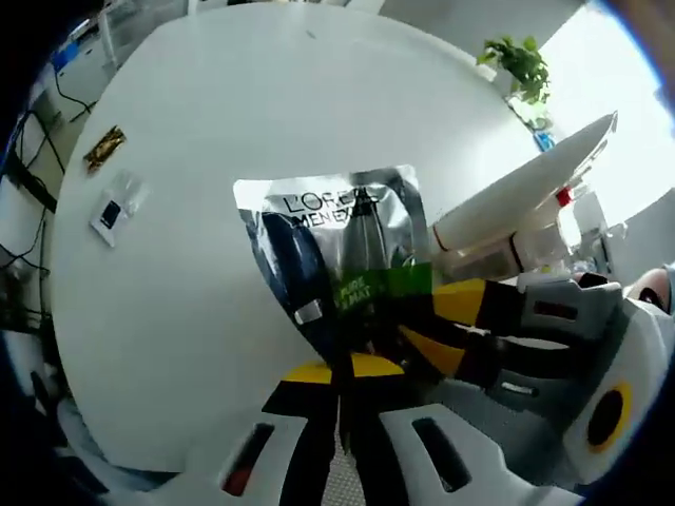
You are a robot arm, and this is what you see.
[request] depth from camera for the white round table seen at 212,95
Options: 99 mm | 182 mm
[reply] 182 mm
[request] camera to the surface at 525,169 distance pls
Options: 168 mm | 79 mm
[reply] 79 mm
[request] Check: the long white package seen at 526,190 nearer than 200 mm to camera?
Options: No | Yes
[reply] Yes
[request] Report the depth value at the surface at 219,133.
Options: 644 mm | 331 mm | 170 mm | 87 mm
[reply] 170 mm
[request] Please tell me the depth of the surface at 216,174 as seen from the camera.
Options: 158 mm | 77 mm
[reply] 158 mm
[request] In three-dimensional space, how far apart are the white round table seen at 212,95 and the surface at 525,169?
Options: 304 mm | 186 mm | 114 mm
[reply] 304 mm
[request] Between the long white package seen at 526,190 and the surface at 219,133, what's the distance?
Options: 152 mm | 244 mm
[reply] 244 mm
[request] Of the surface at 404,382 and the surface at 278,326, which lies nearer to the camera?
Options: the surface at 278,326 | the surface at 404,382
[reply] the surface at 404,382
